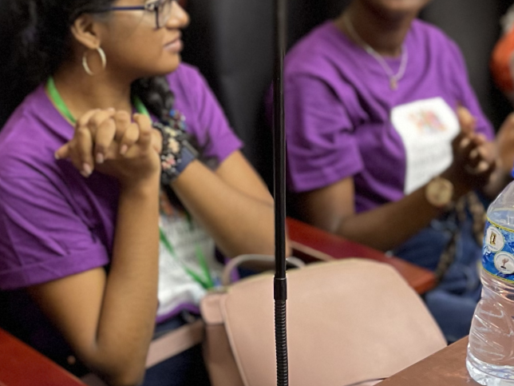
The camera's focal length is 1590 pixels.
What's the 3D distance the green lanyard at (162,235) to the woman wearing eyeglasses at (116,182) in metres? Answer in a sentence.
My estimate is 0.13 meters.

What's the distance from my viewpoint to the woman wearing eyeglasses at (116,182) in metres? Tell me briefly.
About 1.89 meters.

